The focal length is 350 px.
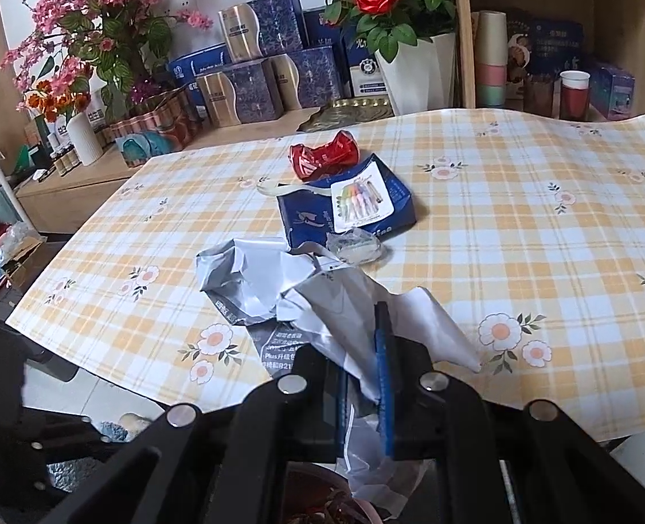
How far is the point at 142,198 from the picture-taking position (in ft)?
2.084

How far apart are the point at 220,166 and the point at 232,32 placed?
1.380ft

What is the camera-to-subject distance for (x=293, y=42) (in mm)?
754

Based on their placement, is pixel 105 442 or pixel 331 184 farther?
pixel 331 184

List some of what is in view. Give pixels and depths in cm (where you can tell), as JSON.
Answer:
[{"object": "colourful card", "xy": [347, 206], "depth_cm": 40.5}, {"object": "clear plastic scrap", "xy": [358, 249]}, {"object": "yellow checked tablecloth", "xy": [559, 263], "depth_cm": 30.5}, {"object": "crushed red can", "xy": [324, 157], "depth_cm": 49.6}]

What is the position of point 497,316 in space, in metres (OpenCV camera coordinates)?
(0.155, 0.051, 0.286)

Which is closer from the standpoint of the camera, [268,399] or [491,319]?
[268,399]

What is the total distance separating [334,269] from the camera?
0.380ft

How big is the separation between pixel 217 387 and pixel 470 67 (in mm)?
623

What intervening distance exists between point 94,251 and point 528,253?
2.126 ft

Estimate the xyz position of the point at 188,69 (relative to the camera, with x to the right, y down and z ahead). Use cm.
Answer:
(-44.3, -59.4, 94.2)

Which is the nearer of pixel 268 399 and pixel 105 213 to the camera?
pixel 268 399

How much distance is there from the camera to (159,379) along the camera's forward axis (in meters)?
0.315

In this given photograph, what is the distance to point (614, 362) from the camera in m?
0.213

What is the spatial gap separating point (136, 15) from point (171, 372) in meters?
1.087

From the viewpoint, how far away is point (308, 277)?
0.372 feet

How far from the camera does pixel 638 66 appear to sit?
0.431 meters

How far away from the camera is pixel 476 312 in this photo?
0.295 meters
